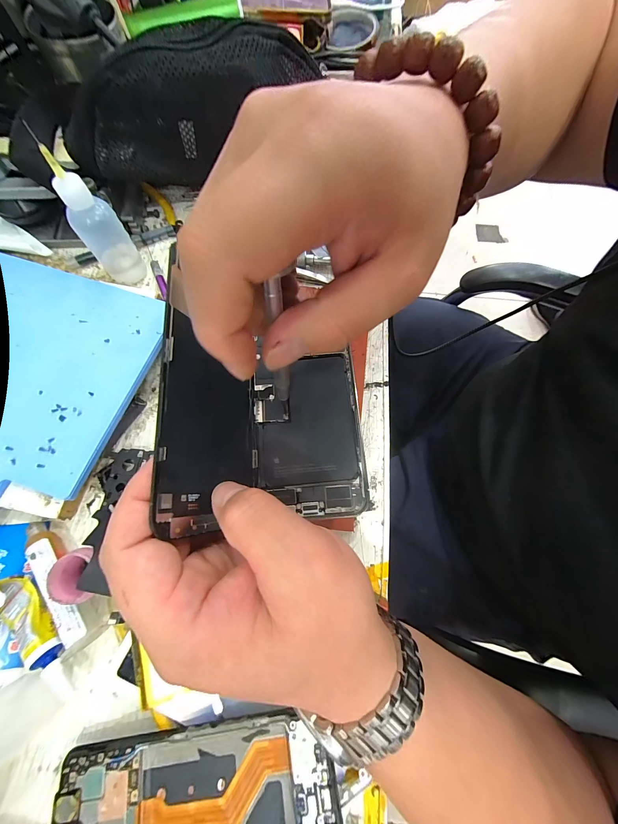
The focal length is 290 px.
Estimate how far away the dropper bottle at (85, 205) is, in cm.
23.7
